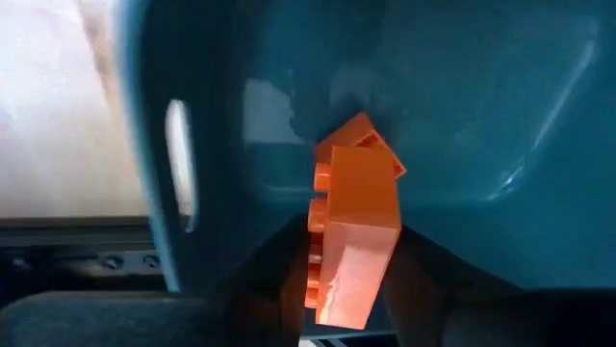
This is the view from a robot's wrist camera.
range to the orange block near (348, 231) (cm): 8.2
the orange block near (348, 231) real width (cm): 2.0
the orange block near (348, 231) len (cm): 6.1
